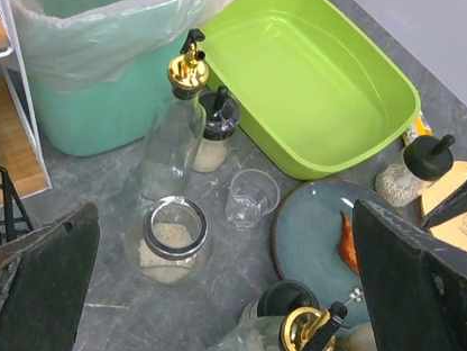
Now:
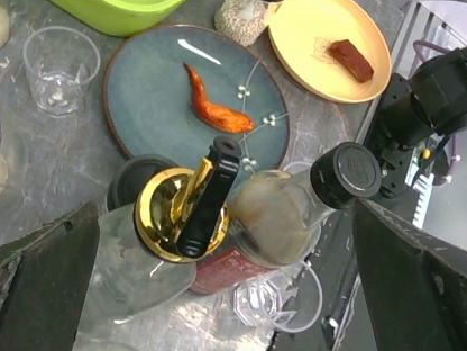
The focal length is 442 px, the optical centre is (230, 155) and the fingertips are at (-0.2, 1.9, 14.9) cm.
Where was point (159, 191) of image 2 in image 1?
[299, 317]
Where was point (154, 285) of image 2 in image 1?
out of view
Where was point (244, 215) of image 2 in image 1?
out of view
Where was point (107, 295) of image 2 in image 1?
out of view
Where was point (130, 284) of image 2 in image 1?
out of view
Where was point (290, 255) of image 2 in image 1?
out of view
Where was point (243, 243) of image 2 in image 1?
out of view
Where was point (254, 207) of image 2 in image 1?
[363, 348]
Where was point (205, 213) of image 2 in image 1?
[320, 338]
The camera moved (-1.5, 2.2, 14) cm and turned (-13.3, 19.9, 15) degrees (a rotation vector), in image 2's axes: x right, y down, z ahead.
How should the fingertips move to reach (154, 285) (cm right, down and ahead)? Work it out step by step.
Match in image 1: out of view, so can't triangulate
Depth by eye ~ 20.1 cm
Right of the camera = (x - centre x) * depth / focal length = (154 - 230) * 20.1 / 442 = -3.5 cm
Down from the camera = (y - centre y) * depth / focal length = (285 - 155) * 20.1 / 442 = 5.9 cm
From the fingertips = (right, down, depth) - fingertips = (-3.5, 5.9, 20.1) - (-0.2, 1.9, 14.9) = (-3.3, 4.0, 5.2) cm
Is that point where the fingertips would close? no
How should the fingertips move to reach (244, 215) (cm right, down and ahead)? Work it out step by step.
Match in image 1: out of view, so can't triangulate
Depth by eye ~ 27.9 cm
Right of the camera = (x - centre x) * depth / focal length = (244 - 230) * 27.9 / 442 = 0.9 cm
Down from the camera = (y - centre y) * depth / focal length = (215 - 155) * 27.9 / 442 = 3.8 cm
From the fingertips = (right, down, depth) - fingertips = (0.9, 3.8, 27.9) - (-0.2, 1.9, 14.9) = (1.1, 1.9, 13.0) cm
Is that point where the fingertips would close? no
